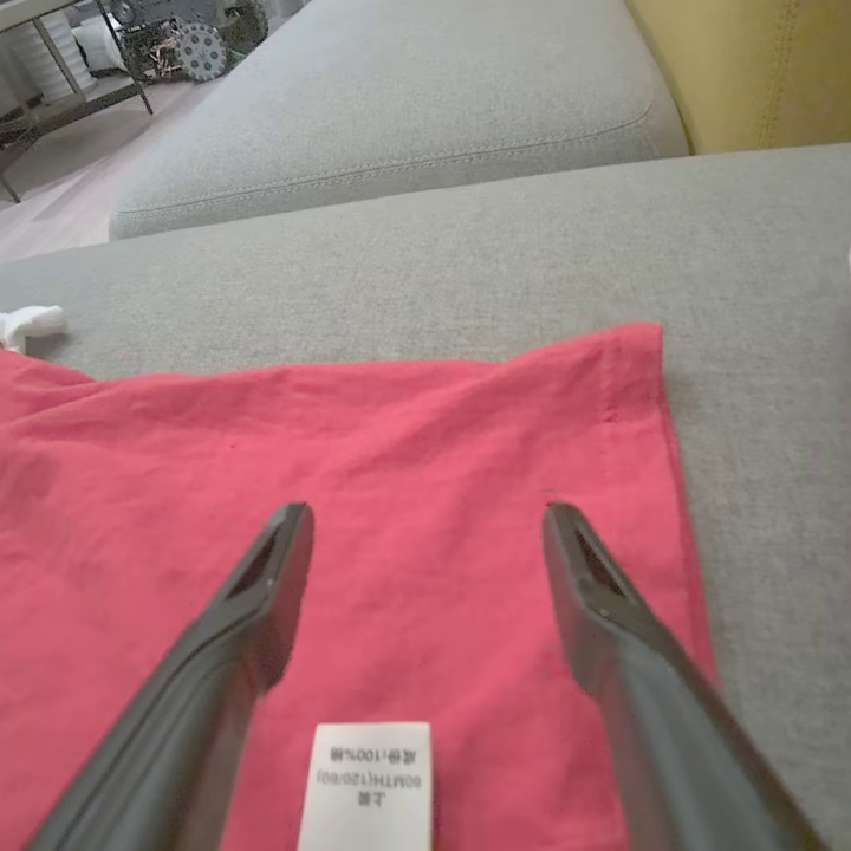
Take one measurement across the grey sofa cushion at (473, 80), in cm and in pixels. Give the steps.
Actual size ≈ 47.9 cm
Edge pixels: (181, 125), (649, 54)
Size in the image = √((649 - 181)² + (125 - 54)²) = 473 px
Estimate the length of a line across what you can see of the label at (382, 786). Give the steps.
Actual size ≈ 2.6 cm
Edge pixels: (307, 786), (432, 786)
Size in the image = 432 - 307 = 125 px
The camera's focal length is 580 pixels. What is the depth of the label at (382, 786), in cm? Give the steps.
Depth = focal length · actual size / size in the image = 580 · 2.6 / 125 = 12.1 cm
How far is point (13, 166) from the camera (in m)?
2.111
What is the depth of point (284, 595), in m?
0.088
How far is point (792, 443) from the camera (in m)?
0.160
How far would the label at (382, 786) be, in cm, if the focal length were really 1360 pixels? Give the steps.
Depth = focal length · actual size / size in the image = 1360 · 2.6 / 125 = 28.3 cm
